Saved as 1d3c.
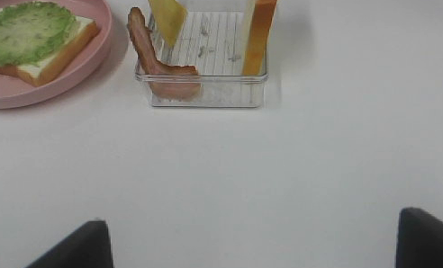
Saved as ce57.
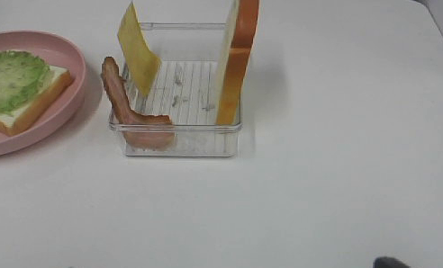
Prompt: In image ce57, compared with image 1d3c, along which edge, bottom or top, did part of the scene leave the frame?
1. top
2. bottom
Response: 2.

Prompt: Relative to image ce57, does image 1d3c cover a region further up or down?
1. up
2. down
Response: 2.

